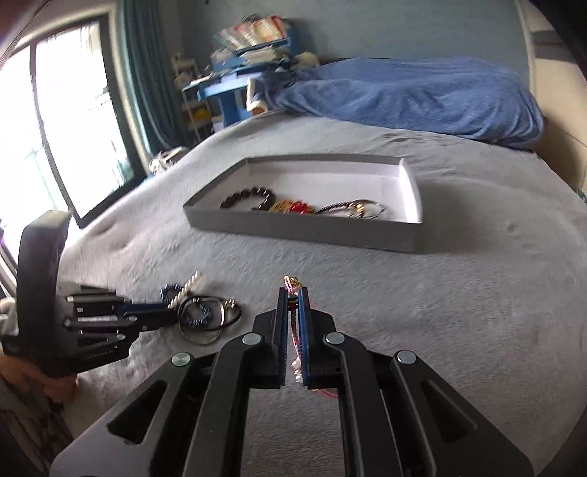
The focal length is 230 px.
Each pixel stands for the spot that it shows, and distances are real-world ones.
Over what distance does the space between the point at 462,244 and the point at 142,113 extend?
2177 millimetres

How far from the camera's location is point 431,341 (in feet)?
0.44

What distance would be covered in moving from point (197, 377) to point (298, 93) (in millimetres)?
1103

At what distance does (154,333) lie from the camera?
171 mm

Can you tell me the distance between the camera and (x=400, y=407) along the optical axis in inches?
1.80

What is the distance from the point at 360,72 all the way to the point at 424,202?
100.1cm

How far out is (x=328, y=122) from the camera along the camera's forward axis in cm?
79.4

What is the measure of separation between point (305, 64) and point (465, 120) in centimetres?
122.9

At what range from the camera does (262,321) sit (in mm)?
90

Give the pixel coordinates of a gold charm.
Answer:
[292, 281]

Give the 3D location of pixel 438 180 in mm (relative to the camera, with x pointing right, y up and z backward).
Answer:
(264, 108, -329)

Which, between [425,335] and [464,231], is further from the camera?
[464,231]

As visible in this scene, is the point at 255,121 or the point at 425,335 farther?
the point at 255,121

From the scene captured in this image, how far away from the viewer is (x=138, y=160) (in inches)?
67.26

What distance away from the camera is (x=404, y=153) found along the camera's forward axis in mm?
440

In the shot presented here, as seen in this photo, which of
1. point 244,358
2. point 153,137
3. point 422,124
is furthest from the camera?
point 153,137

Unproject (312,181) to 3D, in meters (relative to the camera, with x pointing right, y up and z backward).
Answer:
(0.035, 0.098, -0.362)

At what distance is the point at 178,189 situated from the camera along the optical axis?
43.4 centimetres
